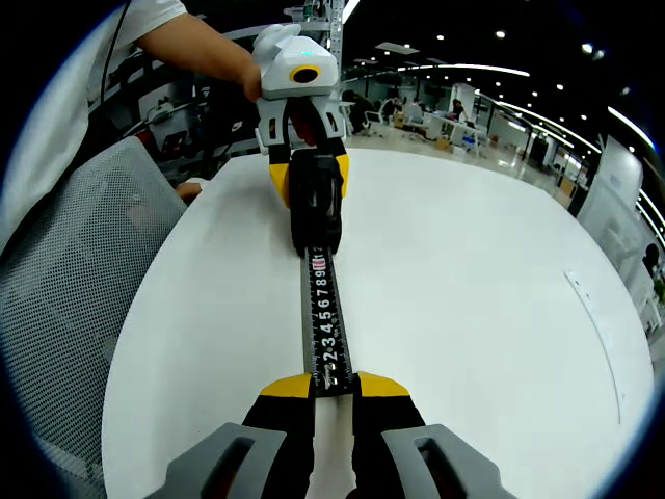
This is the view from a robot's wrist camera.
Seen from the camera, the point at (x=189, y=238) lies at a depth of 9.0 in.
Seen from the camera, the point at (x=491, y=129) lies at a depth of 145.2 in.
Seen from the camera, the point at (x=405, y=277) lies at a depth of 7.7 in.
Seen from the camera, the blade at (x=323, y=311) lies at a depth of 5.9 in.
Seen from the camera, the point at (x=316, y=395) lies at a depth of 4.2 in.
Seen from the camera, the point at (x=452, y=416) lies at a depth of 4.0 in.
